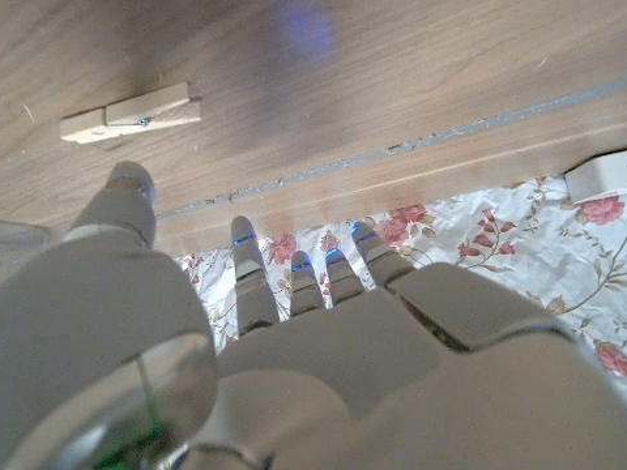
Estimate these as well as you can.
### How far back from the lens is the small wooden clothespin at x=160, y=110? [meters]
~0.159 meters.

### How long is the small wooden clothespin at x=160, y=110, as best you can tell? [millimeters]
~77 millimeters.

